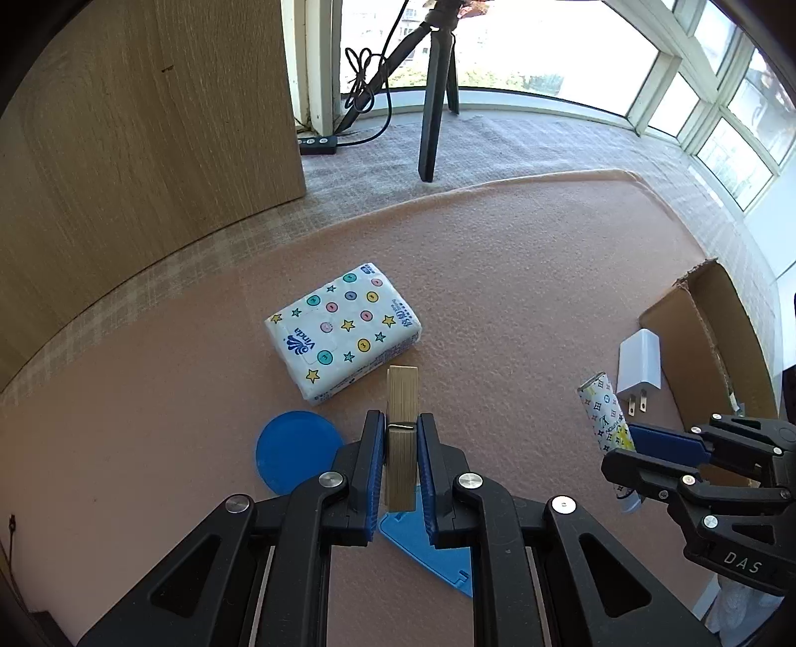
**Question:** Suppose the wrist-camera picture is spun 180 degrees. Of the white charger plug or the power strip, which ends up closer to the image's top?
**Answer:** the white charger plug

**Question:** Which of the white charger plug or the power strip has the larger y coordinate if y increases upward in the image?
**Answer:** the power strip

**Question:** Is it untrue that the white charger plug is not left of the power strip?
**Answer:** no

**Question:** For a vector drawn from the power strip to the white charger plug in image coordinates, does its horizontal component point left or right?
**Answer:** right

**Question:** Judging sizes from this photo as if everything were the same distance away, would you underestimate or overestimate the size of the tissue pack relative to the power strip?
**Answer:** overestimate

